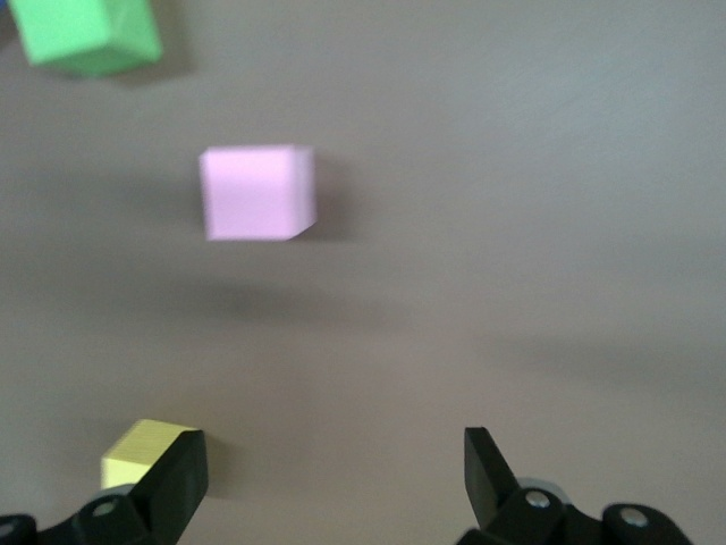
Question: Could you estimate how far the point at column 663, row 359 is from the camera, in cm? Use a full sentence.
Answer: The distance from the camera to the point at column 663, row 359 is 35.6 centimeters.

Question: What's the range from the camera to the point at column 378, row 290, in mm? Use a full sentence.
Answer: From where the picture was taken, the point at column 378, row 290 is about 362 millimeters away.

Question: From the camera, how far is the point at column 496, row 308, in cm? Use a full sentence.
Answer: The range from the camera to the point at column 496, row 308 is 35.7 centimeters.

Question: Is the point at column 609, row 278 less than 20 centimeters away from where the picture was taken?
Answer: No

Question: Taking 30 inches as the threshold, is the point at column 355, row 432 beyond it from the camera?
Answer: No

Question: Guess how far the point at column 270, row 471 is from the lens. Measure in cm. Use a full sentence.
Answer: The z-distance from the camera to the point at column 270, row 471 is 41.8 centimeters.

